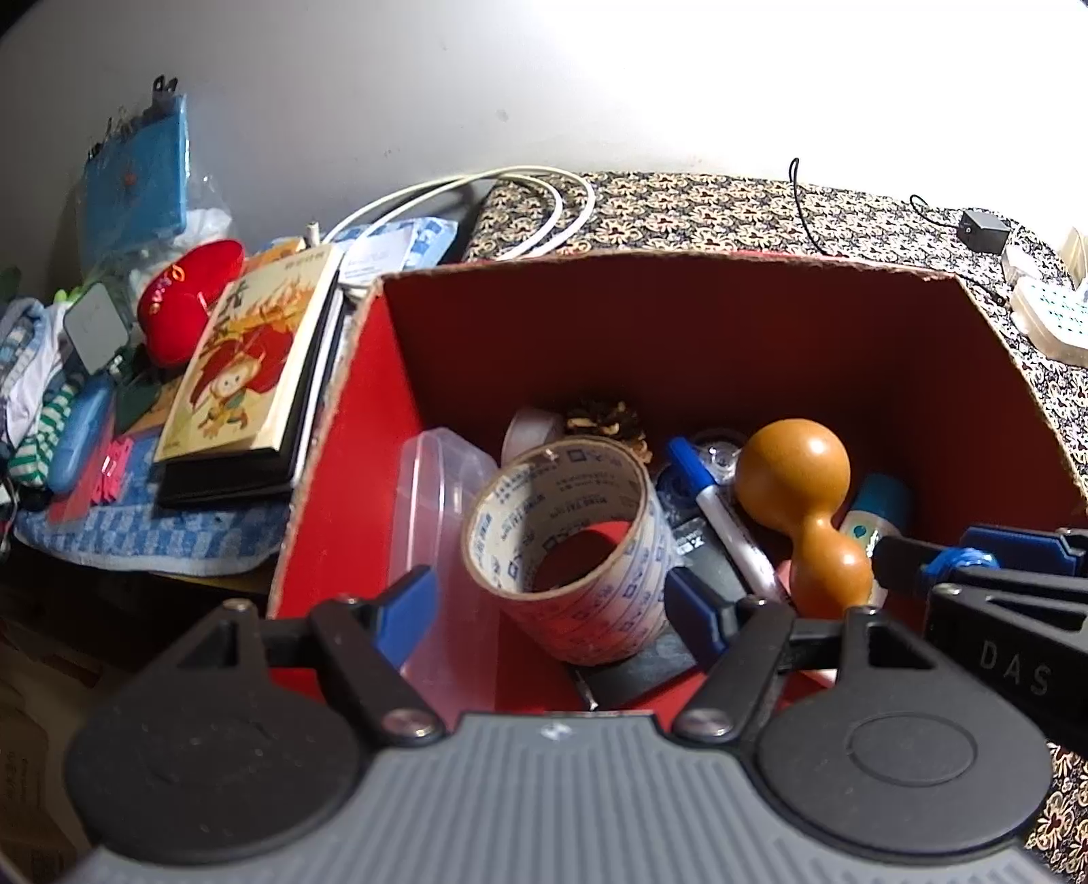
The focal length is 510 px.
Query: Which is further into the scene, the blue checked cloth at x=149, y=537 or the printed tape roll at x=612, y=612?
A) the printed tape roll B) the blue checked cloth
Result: B
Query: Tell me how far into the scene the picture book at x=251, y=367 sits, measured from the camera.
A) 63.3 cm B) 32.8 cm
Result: B
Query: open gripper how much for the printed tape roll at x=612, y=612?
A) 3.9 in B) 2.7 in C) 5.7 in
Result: A
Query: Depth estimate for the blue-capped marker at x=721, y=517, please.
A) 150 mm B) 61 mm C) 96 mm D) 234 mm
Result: D
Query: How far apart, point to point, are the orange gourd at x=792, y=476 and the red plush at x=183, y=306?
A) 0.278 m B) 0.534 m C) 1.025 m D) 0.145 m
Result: B
